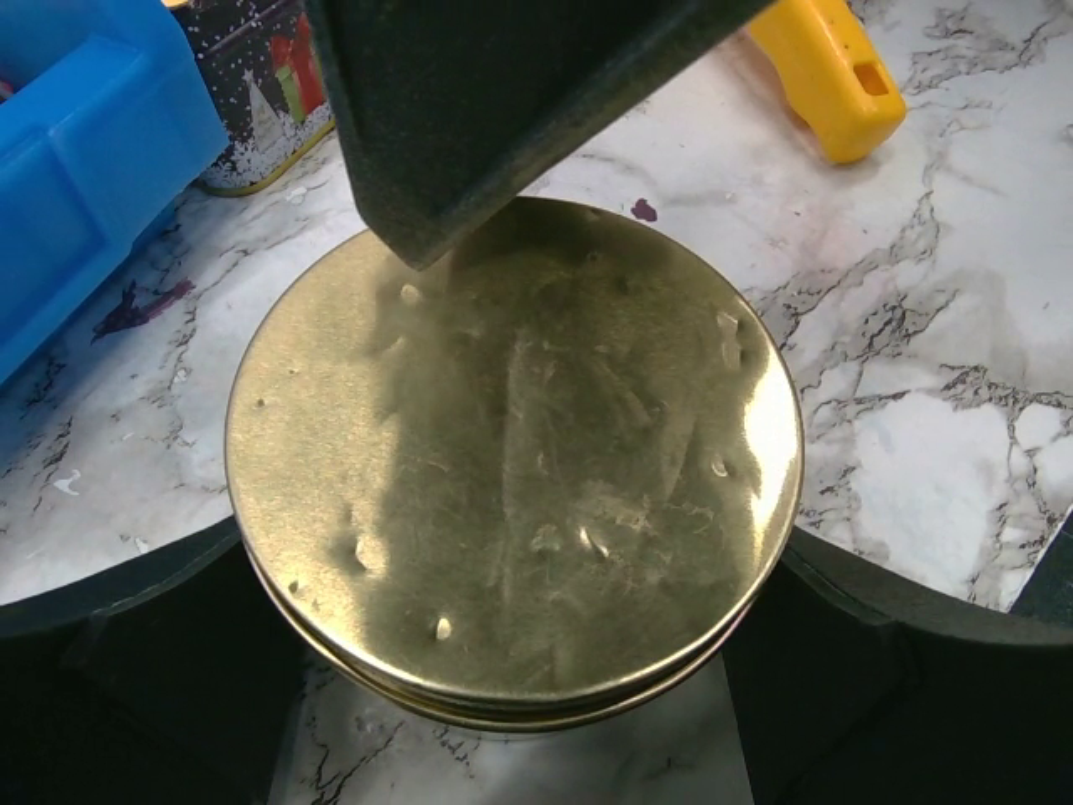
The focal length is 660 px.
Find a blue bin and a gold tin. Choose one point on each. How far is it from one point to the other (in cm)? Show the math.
Blue bin: at (109, 126), depth ≈ 14.0 cm
Gold tin: at (515, 457), depth ≈ 9.0 cm
Gap across the image ≈ 11.2 cm
Depth gap = 14.0 − 9.0 = 5.0 cm
Straight-line distance = √(gap across the image² + depth gap²) = √(11.2² + 5.0²) = 12.3 cm
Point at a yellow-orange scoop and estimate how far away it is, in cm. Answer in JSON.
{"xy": [840, 88], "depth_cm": 20.2}
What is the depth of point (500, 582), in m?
0.08
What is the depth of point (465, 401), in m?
0.09
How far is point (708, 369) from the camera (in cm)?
9.8
